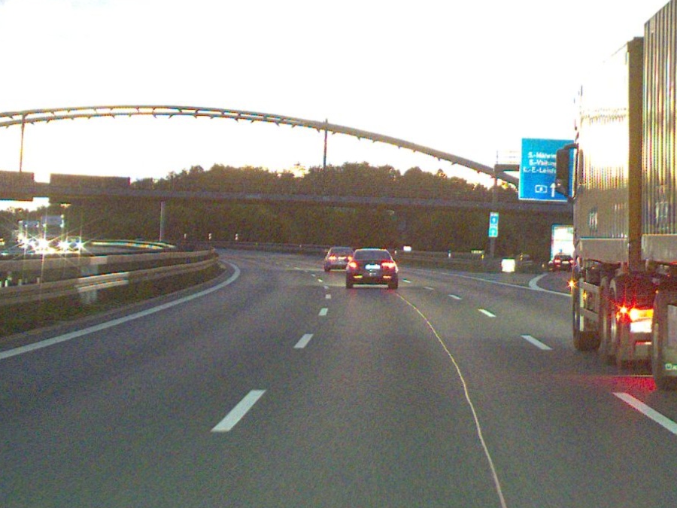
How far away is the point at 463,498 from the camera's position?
1522 cm

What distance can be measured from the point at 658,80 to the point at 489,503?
47.3 feet

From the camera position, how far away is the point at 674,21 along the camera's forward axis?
94.1 feet

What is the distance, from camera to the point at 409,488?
1583 centimetres

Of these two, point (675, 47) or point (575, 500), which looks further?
point (675, 47)

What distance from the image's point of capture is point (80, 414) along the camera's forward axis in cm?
2225

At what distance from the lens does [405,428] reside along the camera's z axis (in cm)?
2065

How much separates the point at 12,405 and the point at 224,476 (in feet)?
23.8

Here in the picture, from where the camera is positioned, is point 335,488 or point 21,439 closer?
point 335,488

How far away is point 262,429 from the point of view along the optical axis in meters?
20.5

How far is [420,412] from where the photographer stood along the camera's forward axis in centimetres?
2276

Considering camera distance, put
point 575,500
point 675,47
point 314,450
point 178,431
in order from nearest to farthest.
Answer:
point 575,500 → point 314,450 → point 178,431 → point 675,47

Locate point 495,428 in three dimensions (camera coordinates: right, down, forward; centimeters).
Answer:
(126, 139, 2067)

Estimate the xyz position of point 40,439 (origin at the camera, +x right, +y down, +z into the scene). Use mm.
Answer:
(-2214, 1366, 19260)

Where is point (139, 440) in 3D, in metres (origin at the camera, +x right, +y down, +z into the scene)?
(-1.49, 1.39, 19.42)

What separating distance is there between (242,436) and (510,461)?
2.64 m

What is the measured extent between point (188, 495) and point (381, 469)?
227cm

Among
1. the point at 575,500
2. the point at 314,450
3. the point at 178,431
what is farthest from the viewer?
the point at 178,431

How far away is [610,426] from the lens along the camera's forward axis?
21.0m

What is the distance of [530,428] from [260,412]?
2958mm

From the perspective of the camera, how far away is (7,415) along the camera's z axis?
72.4 feet

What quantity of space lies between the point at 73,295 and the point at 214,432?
31357mm

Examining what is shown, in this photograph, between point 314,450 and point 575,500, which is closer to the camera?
point 575,500
